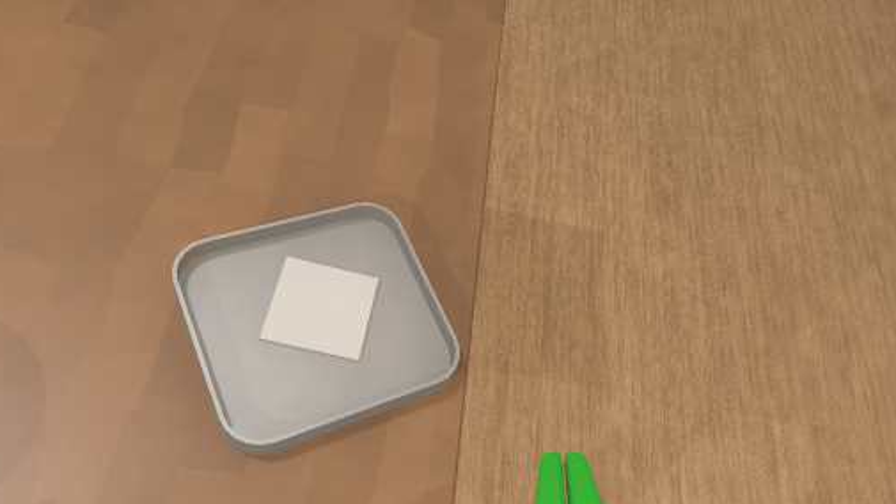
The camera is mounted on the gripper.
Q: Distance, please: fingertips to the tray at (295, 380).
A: 12.7 inches
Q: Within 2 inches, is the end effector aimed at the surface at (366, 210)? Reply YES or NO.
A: NO
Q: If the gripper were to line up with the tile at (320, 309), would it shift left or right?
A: left
